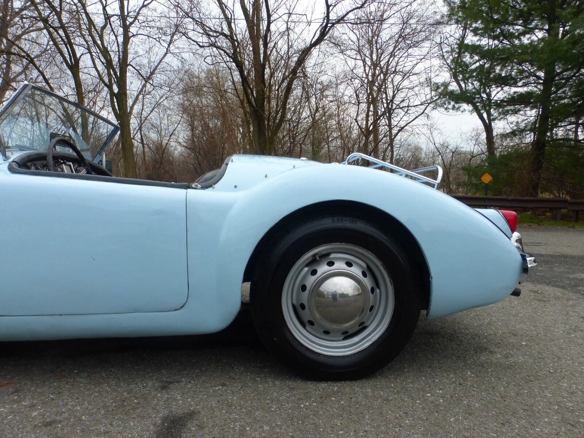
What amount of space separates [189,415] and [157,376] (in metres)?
0.40

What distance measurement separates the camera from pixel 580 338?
2.48m

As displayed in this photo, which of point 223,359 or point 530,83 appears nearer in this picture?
point 223,359

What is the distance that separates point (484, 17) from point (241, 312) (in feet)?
42.4

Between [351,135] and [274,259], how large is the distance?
19.7m

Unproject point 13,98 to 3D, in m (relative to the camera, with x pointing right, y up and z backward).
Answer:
(-1.49, 0.64, -2.23)

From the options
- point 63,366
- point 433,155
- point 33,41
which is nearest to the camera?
point 63,366

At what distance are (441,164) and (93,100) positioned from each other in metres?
18.9

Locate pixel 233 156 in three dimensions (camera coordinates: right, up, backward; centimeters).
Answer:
(-34, 36, -241)

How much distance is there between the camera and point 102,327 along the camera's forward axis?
179cm

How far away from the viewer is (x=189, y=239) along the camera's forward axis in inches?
70.4

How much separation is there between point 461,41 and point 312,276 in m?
14.1

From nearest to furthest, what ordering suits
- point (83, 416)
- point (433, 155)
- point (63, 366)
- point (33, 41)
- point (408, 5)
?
point (83, 416) < point (63, 366) < point (408, 5) < point (33, 41) < point (433, 155)

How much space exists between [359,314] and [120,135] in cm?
1483

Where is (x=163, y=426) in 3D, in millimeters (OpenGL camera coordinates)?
(-469, -759, -1531)

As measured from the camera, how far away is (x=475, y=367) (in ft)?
6.72

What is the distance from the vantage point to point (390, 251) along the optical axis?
6.02 feet

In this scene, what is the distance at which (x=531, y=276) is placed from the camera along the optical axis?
2.02 meters

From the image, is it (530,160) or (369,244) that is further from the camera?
(530,160)

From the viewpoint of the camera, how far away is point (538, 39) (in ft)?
37.1

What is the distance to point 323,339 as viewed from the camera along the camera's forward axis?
1.92m

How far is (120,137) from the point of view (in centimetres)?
1536

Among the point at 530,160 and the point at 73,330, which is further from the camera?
the point at 530,160
